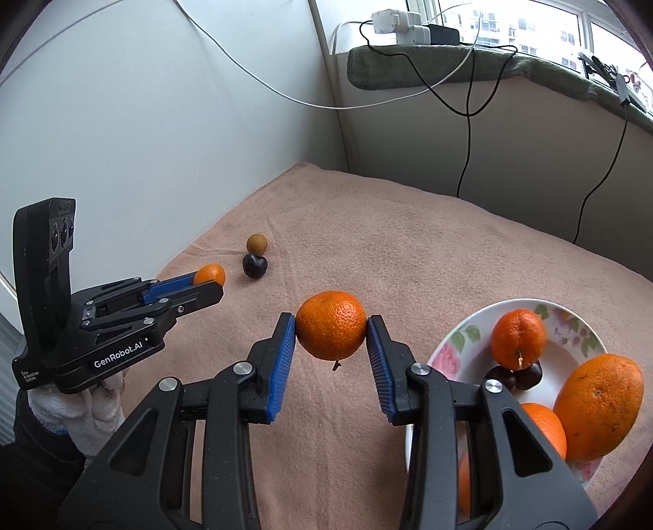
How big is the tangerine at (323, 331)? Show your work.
Physical span ~ 3.6 cm
Edges: (305, 349), (358, 300)
Span in the image = sqrt((358 - 305)**2 + (349 - 300)**2) = 72 px
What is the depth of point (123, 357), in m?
0.094
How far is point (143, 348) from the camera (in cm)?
10.7
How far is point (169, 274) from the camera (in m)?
0.294
